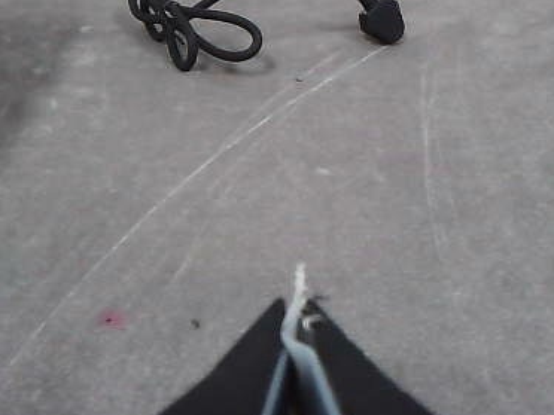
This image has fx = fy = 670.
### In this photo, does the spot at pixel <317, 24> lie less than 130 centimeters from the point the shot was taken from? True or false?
true

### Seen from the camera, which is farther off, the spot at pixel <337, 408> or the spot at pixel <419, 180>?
the spot at pixel <419, 180>

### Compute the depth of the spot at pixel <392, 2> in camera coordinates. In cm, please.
51 centimeters

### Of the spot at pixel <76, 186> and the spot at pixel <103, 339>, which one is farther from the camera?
the spot at pixel <76, 186>

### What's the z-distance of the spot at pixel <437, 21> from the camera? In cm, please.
57 centimeters

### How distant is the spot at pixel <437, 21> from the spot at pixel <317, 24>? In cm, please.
10 centimeters

